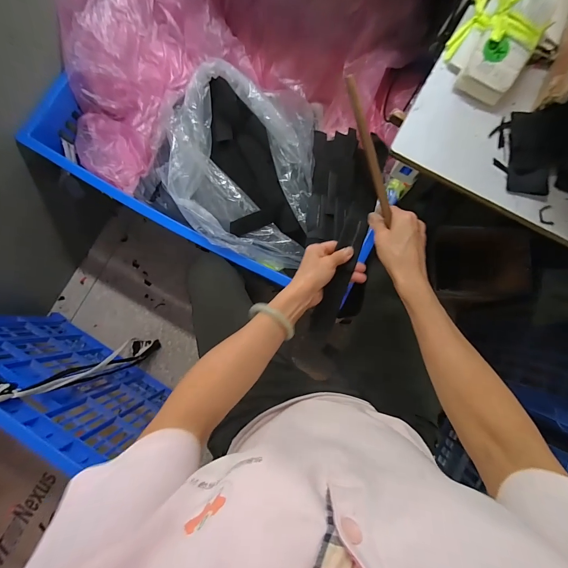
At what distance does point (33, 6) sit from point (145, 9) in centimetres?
25.4

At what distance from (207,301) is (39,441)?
39.3cm

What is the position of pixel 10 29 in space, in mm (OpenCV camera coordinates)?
(-614, -573, 669)

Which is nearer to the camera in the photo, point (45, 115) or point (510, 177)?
point (510, 177)

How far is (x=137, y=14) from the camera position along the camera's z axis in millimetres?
674

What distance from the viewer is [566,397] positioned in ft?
1.917

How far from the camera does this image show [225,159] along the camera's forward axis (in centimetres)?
67.4

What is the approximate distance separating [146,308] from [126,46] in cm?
74.8

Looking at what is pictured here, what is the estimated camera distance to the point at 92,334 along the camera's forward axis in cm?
103.9

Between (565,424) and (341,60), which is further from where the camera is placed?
(341,60)

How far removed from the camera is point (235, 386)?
36.4 cm

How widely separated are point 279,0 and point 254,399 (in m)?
0.869

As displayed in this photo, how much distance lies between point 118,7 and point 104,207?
1.795 ft

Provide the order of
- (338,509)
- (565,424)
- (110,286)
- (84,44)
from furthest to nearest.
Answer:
(110,286), (84,44), (565,424), (338,509)

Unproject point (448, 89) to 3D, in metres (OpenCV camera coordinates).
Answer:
(0.217, -0.257, 0.379)

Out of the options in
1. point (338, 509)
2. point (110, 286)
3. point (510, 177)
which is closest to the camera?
point (338, 509)

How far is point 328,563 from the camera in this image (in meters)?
0.164

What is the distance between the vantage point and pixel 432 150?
0.377m

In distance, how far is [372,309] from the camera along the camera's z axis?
0.598 m

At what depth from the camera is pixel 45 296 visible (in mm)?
1022

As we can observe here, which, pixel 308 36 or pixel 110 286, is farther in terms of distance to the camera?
pixel 110 286

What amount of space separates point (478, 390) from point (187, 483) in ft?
0.928

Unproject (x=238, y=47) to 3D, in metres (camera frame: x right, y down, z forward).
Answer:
(-0.111, -0.582, 0.718)
